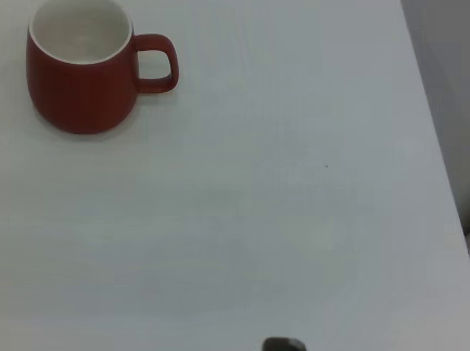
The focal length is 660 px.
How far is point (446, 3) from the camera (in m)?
0.712
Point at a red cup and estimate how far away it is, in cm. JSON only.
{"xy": [83, 66], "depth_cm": 48.3}
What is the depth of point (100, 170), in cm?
53.4
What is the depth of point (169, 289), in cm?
48.7
